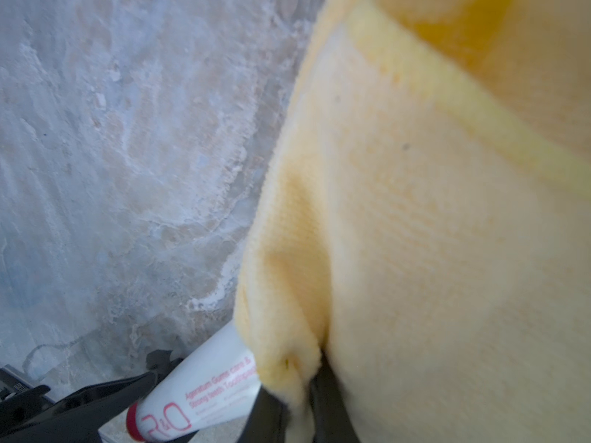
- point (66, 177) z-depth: 15.5 cm.
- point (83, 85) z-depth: 12.4 cm.
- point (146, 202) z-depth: 13.0 cm.
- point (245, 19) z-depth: 8.1 cm.
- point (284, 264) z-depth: 7.6 cm.
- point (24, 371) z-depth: 34.1 cm.
